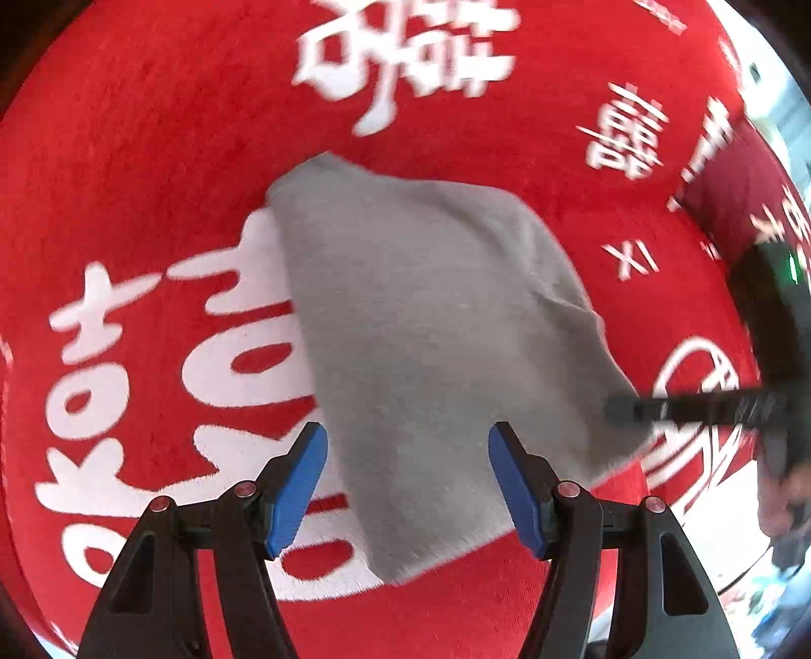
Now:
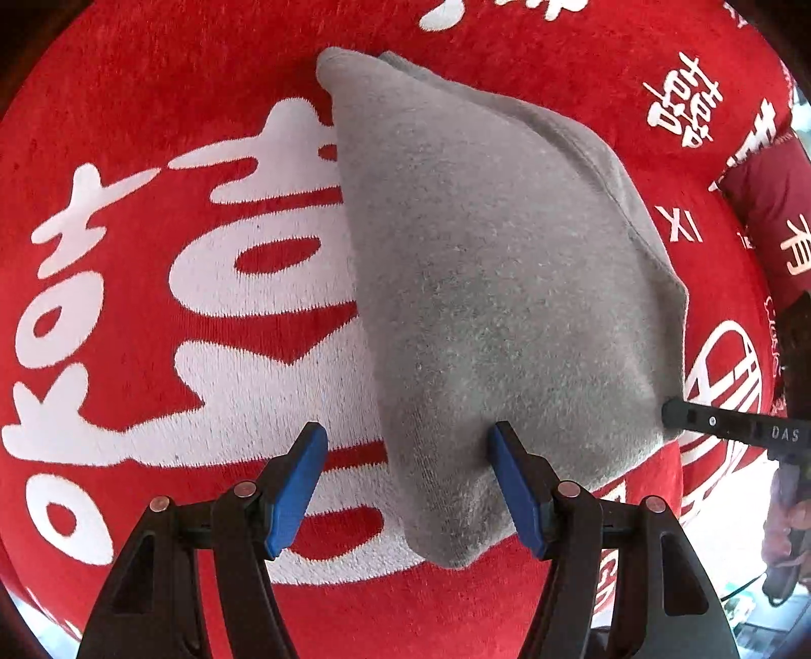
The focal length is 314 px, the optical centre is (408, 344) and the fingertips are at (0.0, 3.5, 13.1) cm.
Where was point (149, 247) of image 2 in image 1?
[162, 349]
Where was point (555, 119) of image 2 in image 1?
[466, 194]
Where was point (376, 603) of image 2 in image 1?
[353, 616]
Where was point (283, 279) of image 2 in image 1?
[268, 377]
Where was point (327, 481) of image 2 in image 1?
[308, 521]
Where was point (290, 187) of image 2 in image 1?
[267, 298]
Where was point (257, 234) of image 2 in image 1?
[246, 341]
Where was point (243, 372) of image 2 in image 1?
[245, 447]
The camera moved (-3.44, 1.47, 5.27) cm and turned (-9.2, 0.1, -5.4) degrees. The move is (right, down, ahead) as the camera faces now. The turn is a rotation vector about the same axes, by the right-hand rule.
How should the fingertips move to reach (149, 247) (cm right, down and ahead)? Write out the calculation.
Same point in image 1: (162, 349)
Lens distortion: too large to triangulate
Estimated depth: about 13.7 cm
Right of the camera: about -16.0 cm
Down from the camera: about -6.0 cm
Offset = (right, down, depth) - fingertips = (-16.0, -6.0, 13.7) - (0.0, 3.5, 13.1) = (-16.0, -9.5, 0.6) cm
Would the fingertips close on that exact spot? no
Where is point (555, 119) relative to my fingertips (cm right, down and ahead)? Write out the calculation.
Same point in image 1: (466, 194)
Lens distortion: too large to triangulate
Estimated depth: about 17.2 cm
Right of the camera: about 11.2 cm
Down from the camera: about -17.1 cm
Offset = (right, down, depth) - fingertips = (11.2, -17.1, 17.2) - (0.0, 3.5, 13.1) = (11.2, -20.6, 4.1) cm
Would the fingertips close on that exact spot? no
